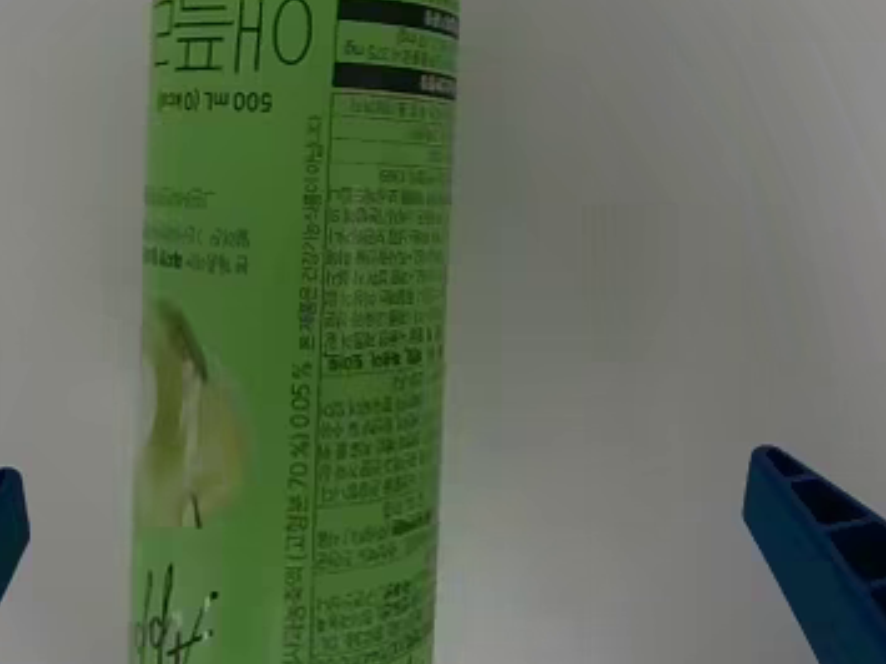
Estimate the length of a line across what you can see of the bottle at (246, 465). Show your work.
True span ~ 5.8 cm
Edges: (138, 461), (440, 473)
Span in the image = sqrt((440 - 138)**2 + (473 - 461)**2) = 302 px
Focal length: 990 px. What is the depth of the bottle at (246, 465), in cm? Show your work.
Distance = focal length * true span / span in the image = 990 * 5.8 / 302 = 19.0 cm
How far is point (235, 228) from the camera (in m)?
0.176
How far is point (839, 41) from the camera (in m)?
0.226
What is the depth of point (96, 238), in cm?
24.2
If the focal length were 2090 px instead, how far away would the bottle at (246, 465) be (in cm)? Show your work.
Distance = focal length * true span / span in the image = 2090 * 5.8 / 302 = 40.1 cm
